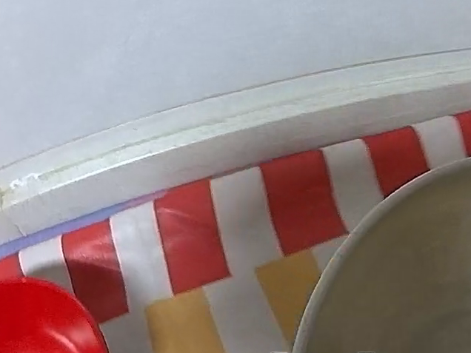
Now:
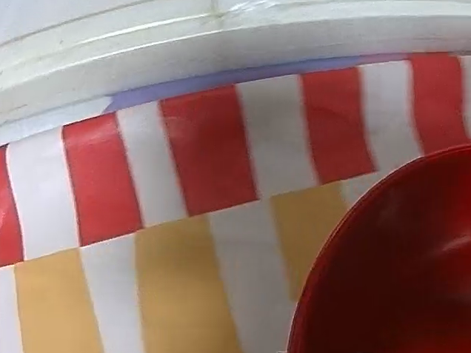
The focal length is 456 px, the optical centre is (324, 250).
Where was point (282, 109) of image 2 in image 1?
[51, 269]
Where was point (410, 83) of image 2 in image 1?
[159, 223]
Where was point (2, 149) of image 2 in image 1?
out of view
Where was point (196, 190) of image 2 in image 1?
out of view
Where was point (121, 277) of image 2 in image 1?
out of view
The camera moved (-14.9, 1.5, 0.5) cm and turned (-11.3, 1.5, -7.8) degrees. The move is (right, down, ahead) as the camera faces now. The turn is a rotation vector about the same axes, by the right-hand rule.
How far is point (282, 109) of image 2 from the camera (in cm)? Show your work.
In image 1: (51, 269)
Lens distortion: too large to triangulate
Depth by eye ≈ 23.2 cm
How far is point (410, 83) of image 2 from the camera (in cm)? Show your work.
In image 1: (159, 223)
Lens distortion: too large to triangulate
Depth by eye ≈ 24.6 cm
